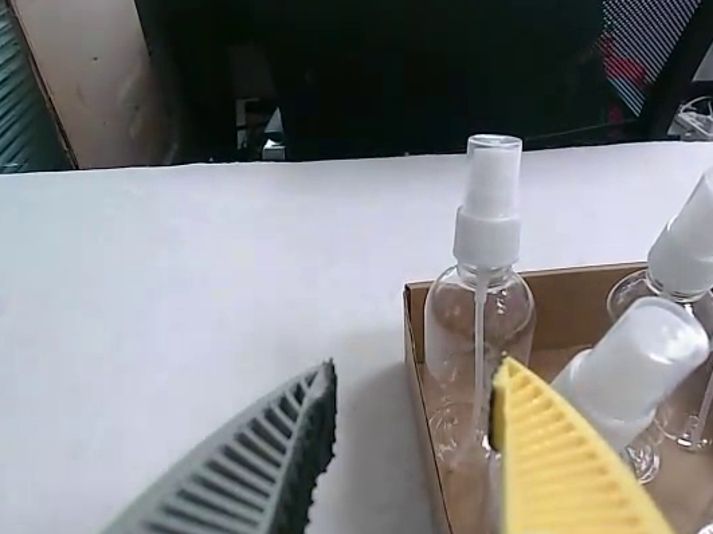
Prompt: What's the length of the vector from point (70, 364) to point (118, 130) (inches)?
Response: Approximately 43.0 inches.

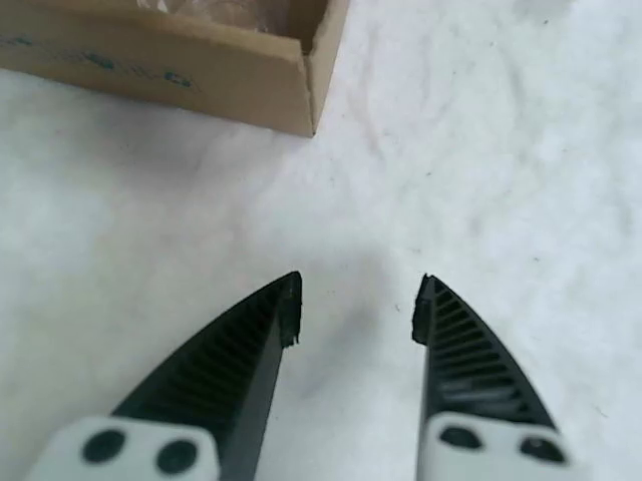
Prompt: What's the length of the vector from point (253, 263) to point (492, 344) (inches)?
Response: Approximately 3.4 inches.

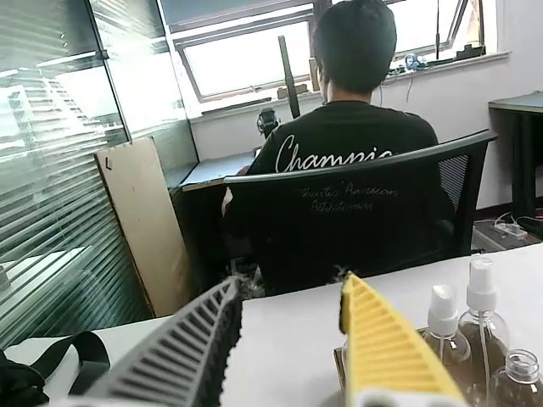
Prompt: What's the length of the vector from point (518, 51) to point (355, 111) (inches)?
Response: Approximately 70.1 inches.

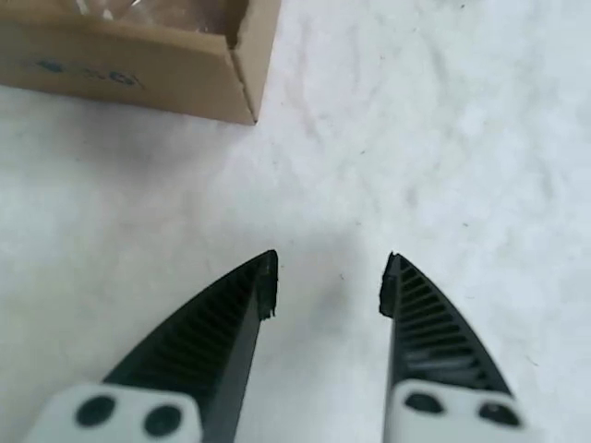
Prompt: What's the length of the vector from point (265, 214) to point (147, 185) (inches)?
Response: Approximately 1.9 inches.

